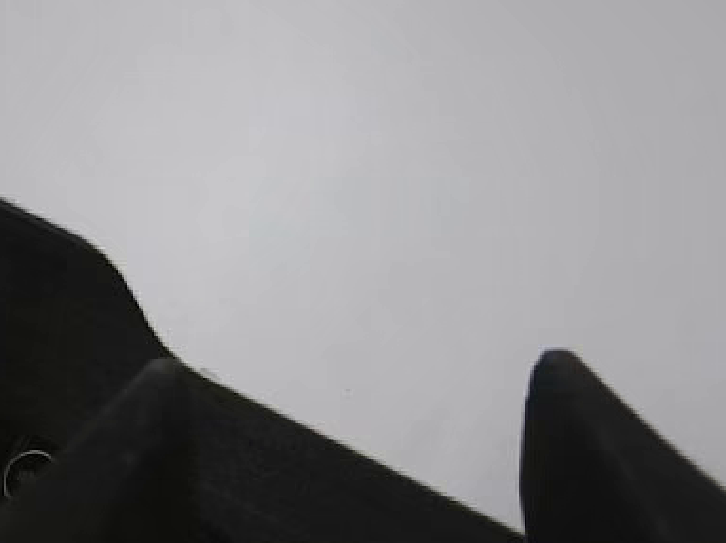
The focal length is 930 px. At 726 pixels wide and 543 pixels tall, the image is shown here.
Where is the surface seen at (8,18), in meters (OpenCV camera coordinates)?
(-0.130, -0.094, 0.343)

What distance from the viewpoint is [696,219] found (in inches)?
12.81

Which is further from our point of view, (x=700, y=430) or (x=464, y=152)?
(x=464, y=152)

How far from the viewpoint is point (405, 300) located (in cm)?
31.6

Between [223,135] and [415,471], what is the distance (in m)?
0.13

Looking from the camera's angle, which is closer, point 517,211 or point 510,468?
point 510,468

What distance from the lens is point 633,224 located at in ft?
1.06

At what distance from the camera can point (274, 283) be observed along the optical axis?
0.32m

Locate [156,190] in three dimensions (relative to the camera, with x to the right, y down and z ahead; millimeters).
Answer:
(-72, -28, 326)

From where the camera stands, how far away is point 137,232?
1.055ft

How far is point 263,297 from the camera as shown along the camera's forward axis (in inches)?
12.43

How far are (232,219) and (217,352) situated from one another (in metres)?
0.05

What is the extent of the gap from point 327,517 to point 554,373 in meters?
0.88

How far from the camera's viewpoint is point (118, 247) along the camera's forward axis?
12.61 inches

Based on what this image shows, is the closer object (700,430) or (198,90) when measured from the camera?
(700,430)

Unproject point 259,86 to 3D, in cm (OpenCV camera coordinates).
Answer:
(-3.8, -6.8, 33.7)

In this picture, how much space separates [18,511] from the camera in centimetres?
8.4

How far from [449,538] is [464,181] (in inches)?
27.52

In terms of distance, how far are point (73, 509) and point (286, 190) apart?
24.8 cm

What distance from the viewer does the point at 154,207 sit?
1.064 ft

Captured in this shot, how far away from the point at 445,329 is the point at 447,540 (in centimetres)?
69.2
